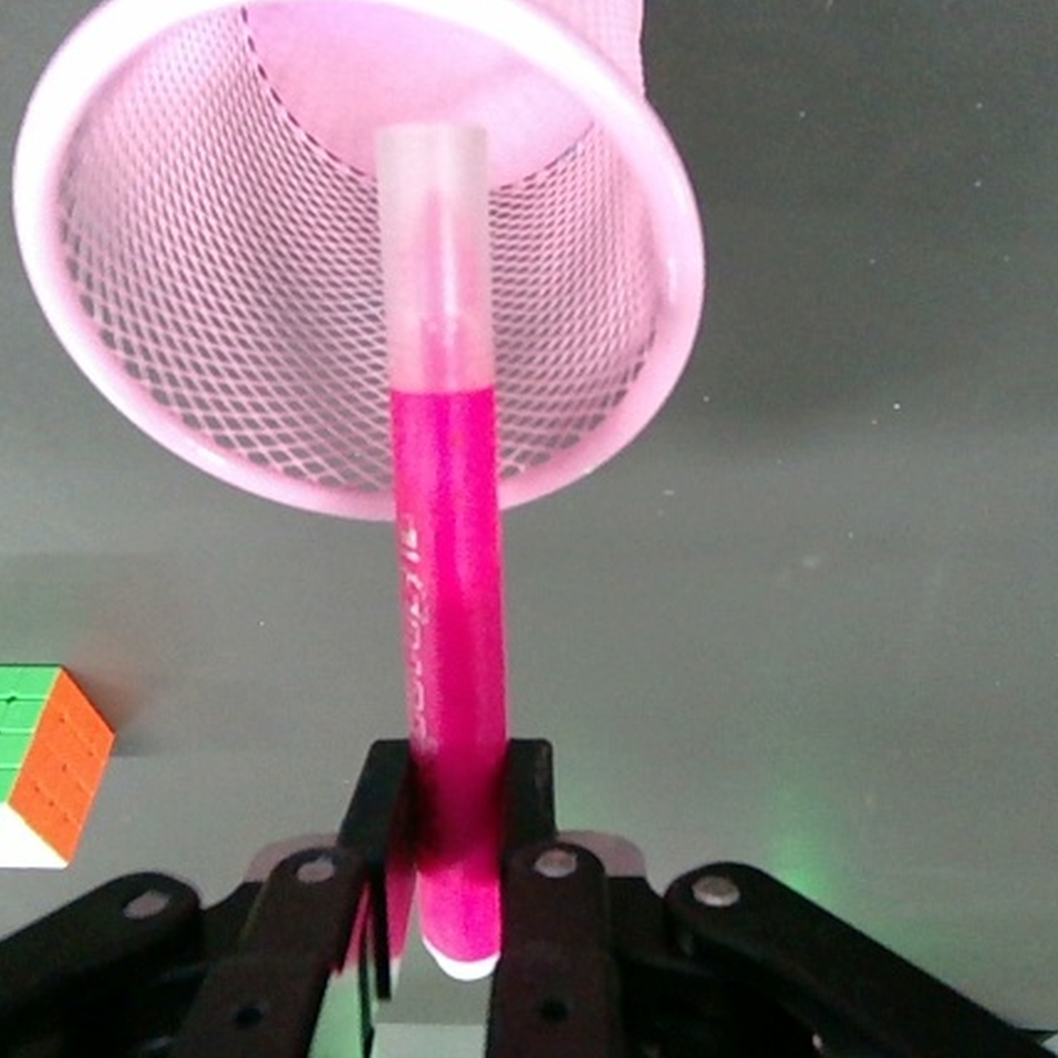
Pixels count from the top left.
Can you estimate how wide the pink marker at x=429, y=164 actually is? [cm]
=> 1.4
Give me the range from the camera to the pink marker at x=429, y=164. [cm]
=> 12.3
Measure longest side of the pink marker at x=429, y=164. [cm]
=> 13.0
